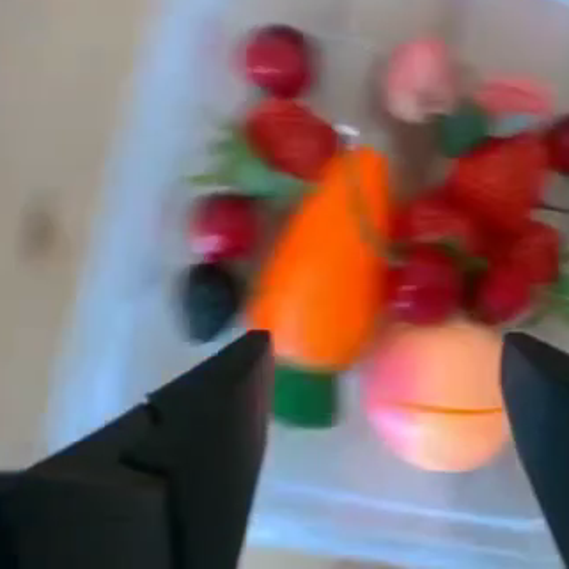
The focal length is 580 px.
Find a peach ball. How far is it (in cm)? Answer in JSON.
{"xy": [438, 396], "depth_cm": 17.2}
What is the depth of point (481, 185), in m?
0.173
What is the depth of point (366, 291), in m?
0.169
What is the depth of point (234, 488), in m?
0.082
